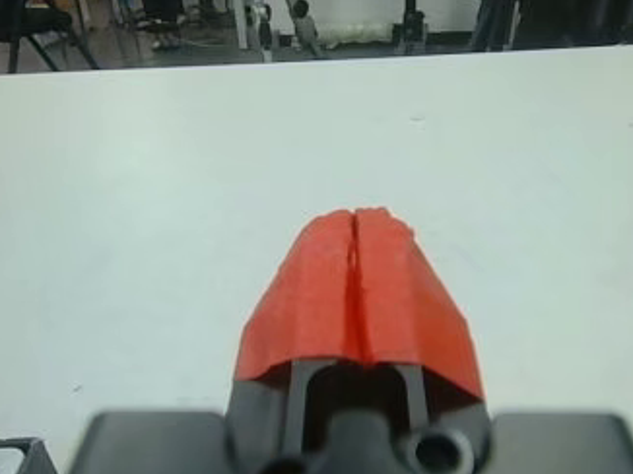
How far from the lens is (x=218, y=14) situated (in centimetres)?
318.8

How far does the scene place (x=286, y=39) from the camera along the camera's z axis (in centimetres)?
293.1

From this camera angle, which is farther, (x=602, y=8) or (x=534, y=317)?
(x=602, y=8)

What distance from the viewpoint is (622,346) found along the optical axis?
8.83 inches

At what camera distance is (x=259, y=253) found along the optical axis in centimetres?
31.0

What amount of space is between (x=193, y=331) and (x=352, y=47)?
304.2cm

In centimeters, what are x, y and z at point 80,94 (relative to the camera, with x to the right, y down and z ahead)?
(-23.5, -14.2, 60.6)

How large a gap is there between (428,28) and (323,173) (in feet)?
9.51

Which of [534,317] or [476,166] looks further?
[476,166]

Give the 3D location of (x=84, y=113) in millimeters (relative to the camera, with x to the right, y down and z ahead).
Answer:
(-210, -111, 549)

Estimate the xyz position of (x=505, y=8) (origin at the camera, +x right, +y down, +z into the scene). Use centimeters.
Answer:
(74.0, -88.7, 228.7)

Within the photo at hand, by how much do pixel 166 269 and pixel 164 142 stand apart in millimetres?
194

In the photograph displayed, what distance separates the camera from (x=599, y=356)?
22.1 centimetres

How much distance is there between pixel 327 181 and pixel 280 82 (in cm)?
25.1

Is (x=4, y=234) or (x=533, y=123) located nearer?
(x=4, y=234)

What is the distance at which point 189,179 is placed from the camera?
1.318 feet

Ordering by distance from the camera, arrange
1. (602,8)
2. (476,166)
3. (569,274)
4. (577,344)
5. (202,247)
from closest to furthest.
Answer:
1. (577,344)
2. (569,274)
3. (202,247)
4. (476,166)
5. (602,8)

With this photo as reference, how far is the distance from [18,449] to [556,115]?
17.18 inches

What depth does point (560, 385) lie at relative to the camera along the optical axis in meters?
0.21

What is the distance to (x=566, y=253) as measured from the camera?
0.945ft

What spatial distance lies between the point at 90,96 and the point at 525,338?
50.9 centimetres

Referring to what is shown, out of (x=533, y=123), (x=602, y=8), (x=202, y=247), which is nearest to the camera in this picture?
(x=202, y=247)

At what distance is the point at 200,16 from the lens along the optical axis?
3.20m
